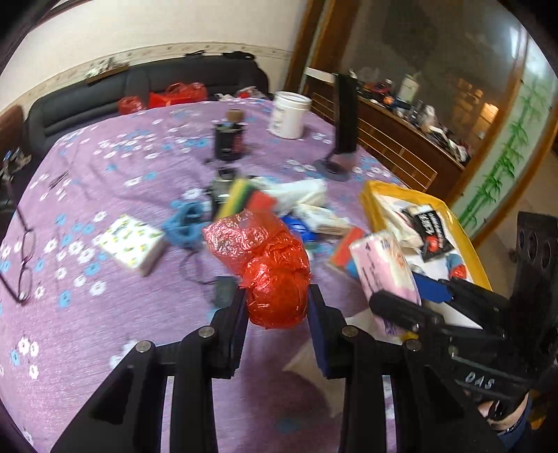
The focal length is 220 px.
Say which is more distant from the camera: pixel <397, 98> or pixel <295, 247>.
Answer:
pixel <397, 98>
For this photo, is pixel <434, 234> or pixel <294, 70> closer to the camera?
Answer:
pixel <434, 234>
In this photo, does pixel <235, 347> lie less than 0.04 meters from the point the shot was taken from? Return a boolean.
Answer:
false
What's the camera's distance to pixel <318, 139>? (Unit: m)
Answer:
~0.517 meters
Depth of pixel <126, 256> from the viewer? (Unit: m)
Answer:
~0.185 meters
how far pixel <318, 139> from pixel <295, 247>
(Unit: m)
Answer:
~0.489 meters
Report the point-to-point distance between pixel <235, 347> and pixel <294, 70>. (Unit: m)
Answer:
~1.861 meters
